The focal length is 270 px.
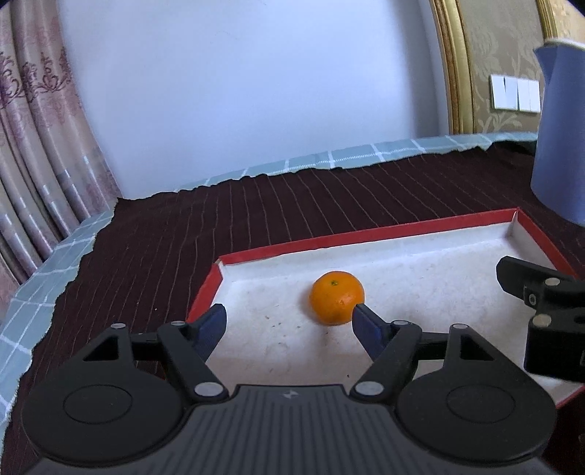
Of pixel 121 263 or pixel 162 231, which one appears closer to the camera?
pixel 121 263

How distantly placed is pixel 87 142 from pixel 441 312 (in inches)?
48.21

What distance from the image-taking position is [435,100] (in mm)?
608

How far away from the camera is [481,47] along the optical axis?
403 mm

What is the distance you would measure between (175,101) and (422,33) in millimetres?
760

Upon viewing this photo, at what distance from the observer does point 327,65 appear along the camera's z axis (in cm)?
61.7

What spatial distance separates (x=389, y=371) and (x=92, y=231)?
0.712m

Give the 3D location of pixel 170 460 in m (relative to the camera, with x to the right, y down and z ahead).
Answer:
(-0.022, 0.041, 0.035)

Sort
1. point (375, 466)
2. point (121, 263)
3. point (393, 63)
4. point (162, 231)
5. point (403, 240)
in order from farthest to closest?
point (393, 63) → point (162, 231) → point (121, 263) → point (403, 240) → point (375, 466)

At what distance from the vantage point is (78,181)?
0.817 meters

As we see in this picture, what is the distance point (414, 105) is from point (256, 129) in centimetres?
46.6

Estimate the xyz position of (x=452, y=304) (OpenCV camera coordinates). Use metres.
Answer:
(0.130, 0.050, 0.187)

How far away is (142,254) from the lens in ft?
1.231

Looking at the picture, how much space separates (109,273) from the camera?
14.02 inches

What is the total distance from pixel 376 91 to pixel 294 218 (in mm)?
529

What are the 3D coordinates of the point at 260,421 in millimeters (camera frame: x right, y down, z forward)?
(-6, 38, 49)

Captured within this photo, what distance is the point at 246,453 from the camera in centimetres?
4.0

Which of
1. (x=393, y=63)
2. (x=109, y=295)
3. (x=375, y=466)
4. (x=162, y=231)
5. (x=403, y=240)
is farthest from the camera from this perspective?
(x=393, y=63)

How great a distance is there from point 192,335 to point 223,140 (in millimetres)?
803

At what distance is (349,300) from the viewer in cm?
19.3

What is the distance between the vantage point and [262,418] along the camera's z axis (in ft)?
0.164

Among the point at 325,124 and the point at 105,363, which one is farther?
the point at 325,124

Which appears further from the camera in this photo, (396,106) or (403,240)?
(396,106)
